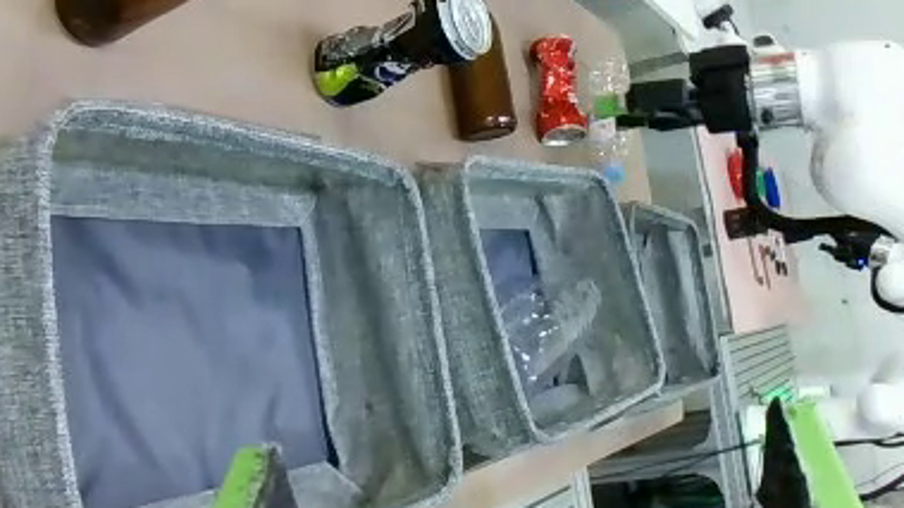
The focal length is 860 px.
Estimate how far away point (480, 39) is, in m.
0.591
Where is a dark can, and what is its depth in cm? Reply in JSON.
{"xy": [447, 27], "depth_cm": 56.6}
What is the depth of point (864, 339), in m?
3.299
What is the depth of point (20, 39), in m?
0.404
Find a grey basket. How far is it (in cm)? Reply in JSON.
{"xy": [118, 163], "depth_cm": 43.4}
